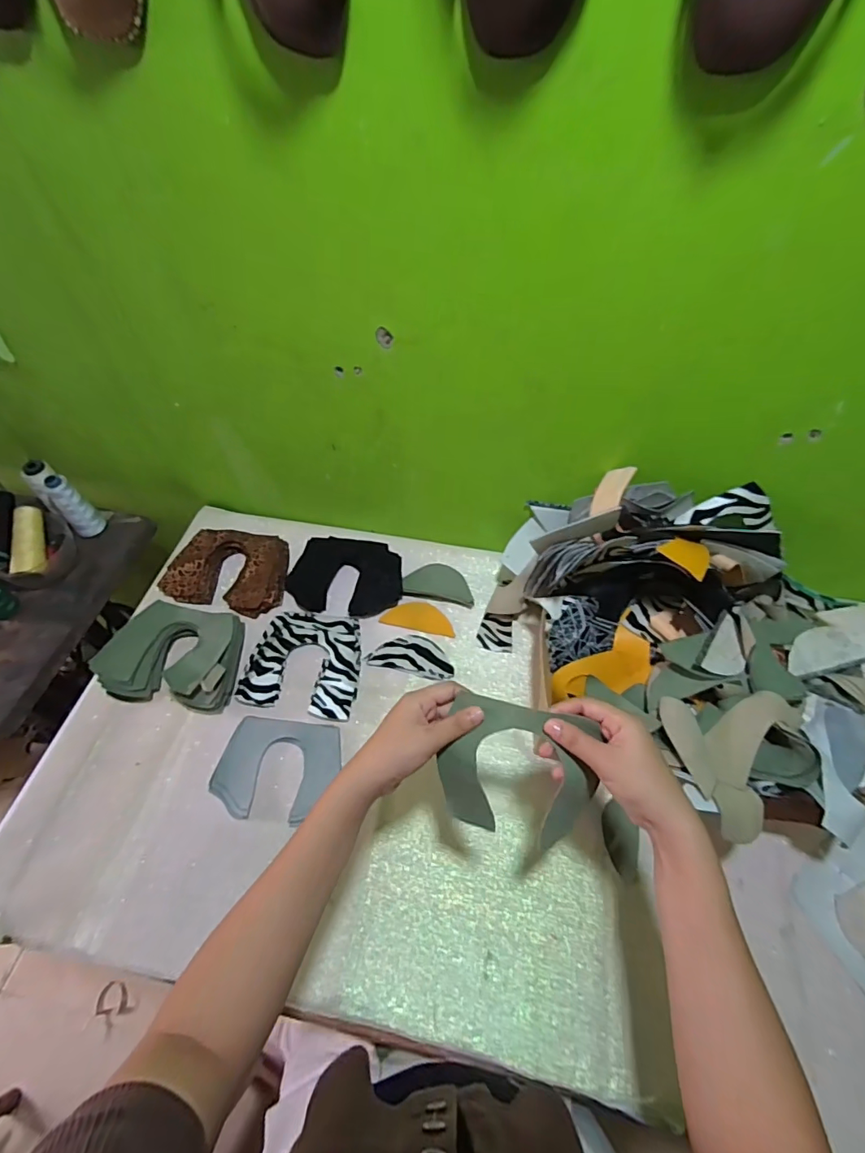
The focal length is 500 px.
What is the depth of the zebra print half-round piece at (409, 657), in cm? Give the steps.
Endpoints: (367, 654), (454, 675)
Real size ≈ 12.5 cm
Apparent size = √((454 − 367)² + (675 − 654)²) = 89 px
Distance from the camera = focal length × real size / apparent size = 500 × 12.5 / 89 = 70.2 cm
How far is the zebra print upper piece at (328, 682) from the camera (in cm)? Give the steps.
Endpoints: (244, 667), (358, 689)
Real size ≈ 16.0 cm
Apparent size = √((358 − 244)² + (689 − 667)²) = 116 px
Distance from the camera = focal length × real size / apparent size = 500 × 16.0 / 116 = 69.0 cm
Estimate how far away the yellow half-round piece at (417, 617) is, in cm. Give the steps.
Endpoints: (379, 618), (454, 637)
Real size ≈ 11.5 cm
Apparent size = √((454 − 379)² + (637 − 618)²) = 77 px
Distance from the camera = focal length × real size / apparent size = 500 × 11.5 / 77 = 74.7 cm
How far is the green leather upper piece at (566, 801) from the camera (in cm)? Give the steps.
Endpoints: (440, 751), (593, 795)
Real size ≈ 13.6 cm
Apparent size = √((593 − 440)² + (795 − 751)²) = 159 px
Distance from the camera = focal length × real size / apparent size = 500 × 13.6 / 159 = 42.8 cm
